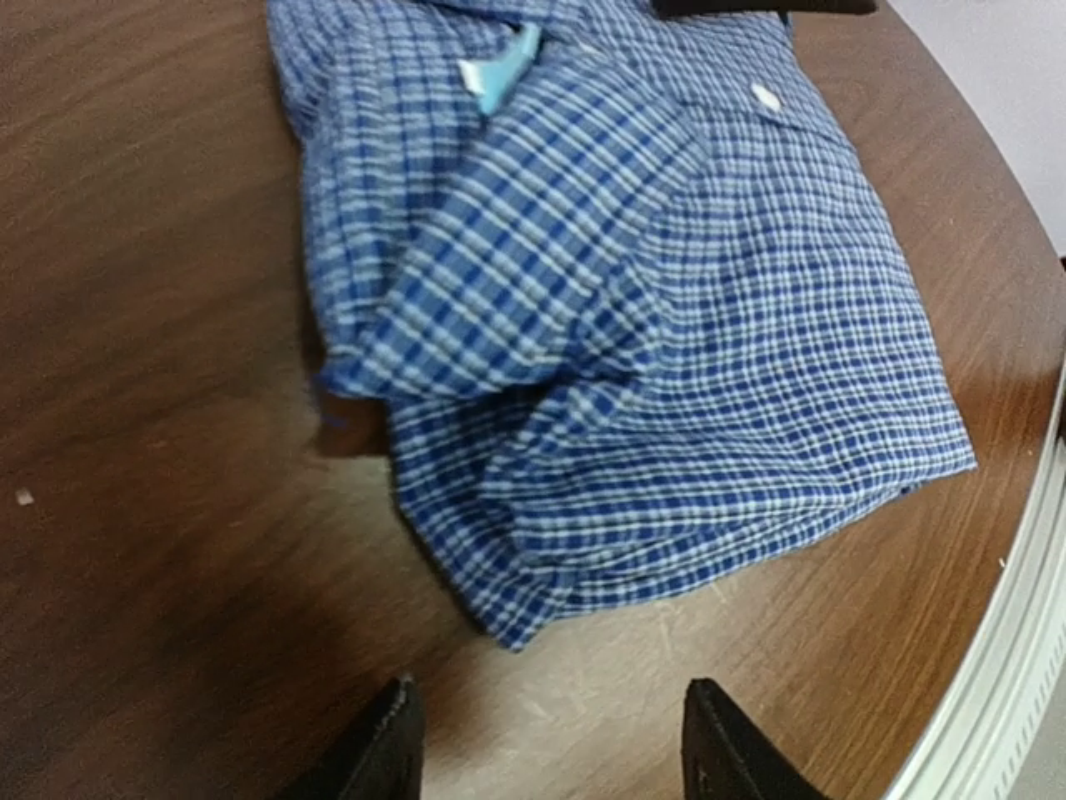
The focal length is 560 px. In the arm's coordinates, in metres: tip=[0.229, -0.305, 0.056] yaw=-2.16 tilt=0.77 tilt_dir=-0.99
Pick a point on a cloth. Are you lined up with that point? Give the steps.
Cloth: pixel (623, 299)
Spot straight below the gripper: (485, 663)
Gap right in the picture ≈ 0.017 m
Gap up in the picture ≈ 0.082 m
Picture right, in the arm's axes = (cos(yaw), sin(yaw)) = (cos(-2.16), sin(-2.16)) = (-0.556, -0.831)
Picture up, in the arm's axes = (-sin(yaw), cos(yaw)) = (0.831, -0.556)
Move = gap right × picture right + gap up × picture up = 0.017 × (-0.556, -0.831) + 0.082 × (0.831, -0.556) = (0.059, -0.060) m
Target = tip + move = (0.229, -0.305) + (0.059, -0.060) = (0.288, -0.365) m
Distance to move = √(0.059² + (-0.060)²) = 0.084 m
Lined up (within 0.02 m)? 0.084 ≥ 0.02, so no
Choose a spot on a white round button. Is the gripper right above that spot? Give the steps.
White round button: pixel (763, 95)
Spot straight below the gripper: (485, 663)
Gap right in the picture ≈ 0.090 m
Gap up in the picture ≈ 0.193 m
Picture right, in the arm's axes = (cos(yaw), sin(yaw)) = (cos(-2.16), sin(-2.16)) = (-0.556, -0.831)
Picture up, in the arm's axes = (-sin(yaw), cos(yaw)) = (0.831, -0.556)
Move = gap right × picture right + gap up × picture up = 0.090 × (-0.556, -0.831) + 0.193 × (0.831, -0.556) = (0.110, -0.182) m
Target = tip + move = (0.229, -0.305) + (0.110, -0.182) = (0.339, -0.487) m
Distance to move = √(0.110² + (-0.182)²) = 0.213 m
Lined up (within 0.02 m)? 0.213 ≥ 0.02, so no
